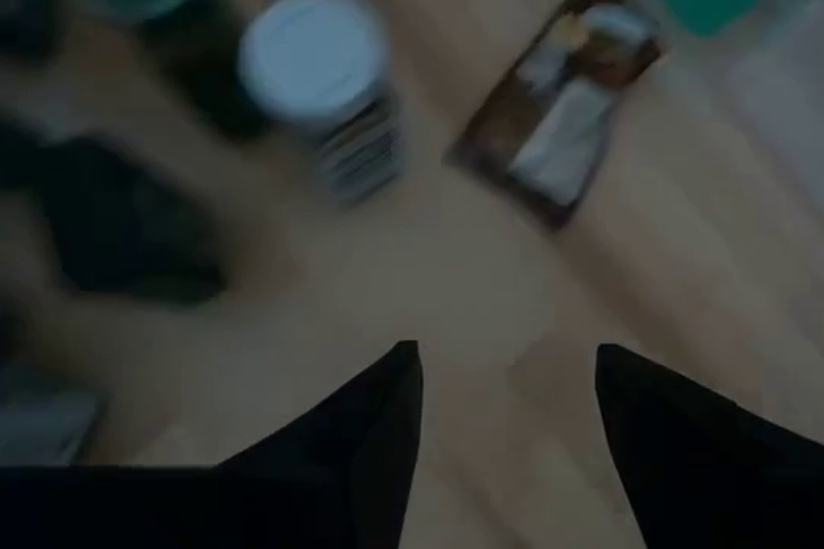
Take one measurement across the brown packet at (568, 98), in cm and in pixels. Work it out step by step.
Physical size ≈ 6.6 cm
Endpoints: (514, 62), (608, 126)
Size in pixels = √((608 − 514)² + (126 − 62)²) = 114 px
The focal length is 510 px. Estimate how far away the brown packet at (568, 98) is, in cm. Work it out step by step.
Distance = focal length × physical size / size in pixels = 510 × 6.6 / 114 = 29.5 cm
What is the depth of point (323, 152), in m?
0.206
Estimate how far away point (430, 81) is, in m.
0.290
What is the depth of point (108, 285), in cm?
18.6
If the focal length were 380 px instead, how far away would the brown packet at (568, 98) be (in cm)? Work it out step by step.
Distance = focal length × physical size / size in pixels = 380 × 6.6 / 114 = 22.0 cm
